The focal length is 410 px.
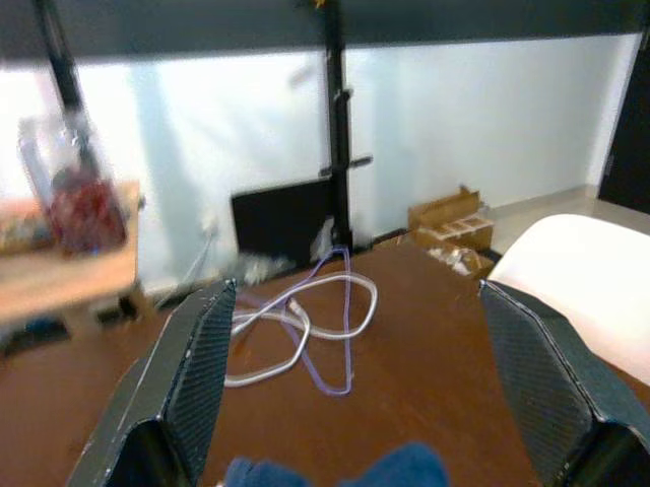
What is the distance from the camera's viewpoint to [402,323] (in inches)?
22.61

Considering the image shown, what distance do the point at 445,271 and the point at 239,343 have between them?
365 millimetres

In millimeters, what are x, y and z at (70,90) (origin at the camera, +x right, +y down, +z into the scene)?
(-525, -302, 841)

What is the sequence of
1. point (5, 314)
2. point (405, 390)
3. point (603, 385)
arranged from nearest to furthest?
point (603, 385), point (405, 390), point (5, 314)

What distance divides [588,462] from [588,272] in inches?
26.54

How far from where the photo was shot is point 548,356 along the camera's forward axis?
0.256 ft

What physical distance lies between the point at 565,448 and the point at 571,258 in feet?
2.244

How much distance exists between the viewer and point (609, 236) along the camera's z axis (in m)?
0.624

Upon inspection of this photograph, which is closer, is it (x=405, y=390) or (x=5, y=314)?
(x=405, y=390)

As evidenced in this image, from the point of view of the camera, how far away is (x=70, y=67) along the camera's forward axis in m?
0.866

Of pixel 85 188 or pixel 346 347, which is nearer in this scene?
pixel 346 347

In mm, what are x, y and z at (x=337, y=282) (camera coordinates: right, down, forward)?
(23, 77, 680)

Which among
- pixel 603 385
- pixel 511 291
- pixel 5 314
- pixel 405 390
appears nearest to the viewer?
pixel 603 385

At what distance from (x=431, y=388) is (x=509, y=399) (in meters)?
0.402

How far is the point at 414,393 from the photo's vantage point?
0.457m

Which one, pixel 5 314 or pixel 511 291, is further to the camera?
pixel 5 314

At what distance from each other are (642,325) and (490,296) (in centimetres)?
62.7

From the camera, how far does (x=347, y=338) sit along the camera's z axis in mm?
551

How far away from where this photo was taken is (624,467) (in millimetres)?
64

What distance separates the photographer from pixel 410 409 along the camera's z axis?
43.8 cm

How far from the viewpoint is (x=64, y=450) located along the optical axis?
0.419m

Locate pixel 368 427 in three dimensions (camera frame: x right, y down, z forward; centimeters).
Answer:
(4.6, 19.9, 42.0)
